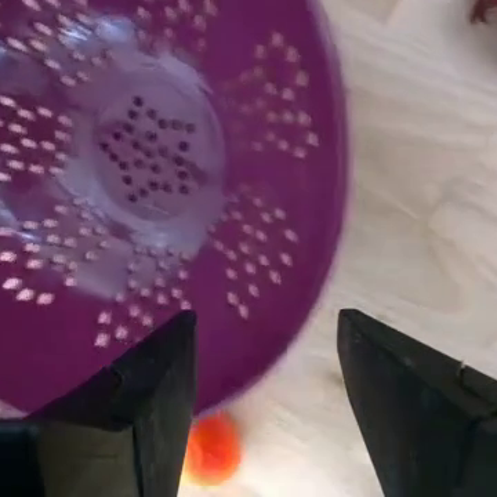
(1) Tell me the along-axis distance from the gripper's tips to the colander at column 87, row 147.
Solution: 7.8 centimeters from the fingertips.
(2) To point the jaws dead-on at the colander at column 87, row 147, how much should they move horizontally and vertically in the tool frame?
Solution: Go 6.2 centimeters left and 3.3 centimeters up.
